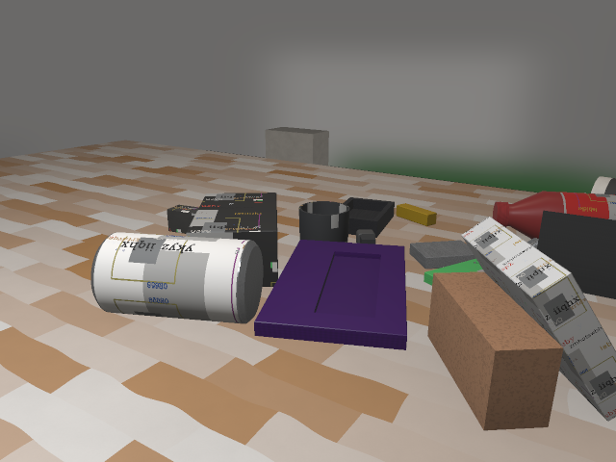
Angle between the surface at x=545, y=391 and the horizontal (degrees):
90
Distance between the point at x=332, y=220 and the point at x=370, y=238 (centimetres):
4.6
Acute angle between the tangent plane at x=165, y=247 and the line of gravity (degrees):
66
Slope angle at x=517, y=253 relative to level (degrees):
36
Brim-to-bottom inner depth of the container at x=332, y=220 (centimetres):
3.6
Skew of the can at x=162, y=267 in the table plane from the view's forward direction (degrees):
81
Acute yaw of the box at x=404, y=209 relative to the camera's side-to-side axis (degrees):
55
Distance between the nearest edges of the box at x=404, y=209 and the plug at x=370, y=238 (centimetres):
9.9
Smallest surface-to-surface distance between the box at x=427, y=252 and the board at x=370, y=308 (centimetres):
0.9
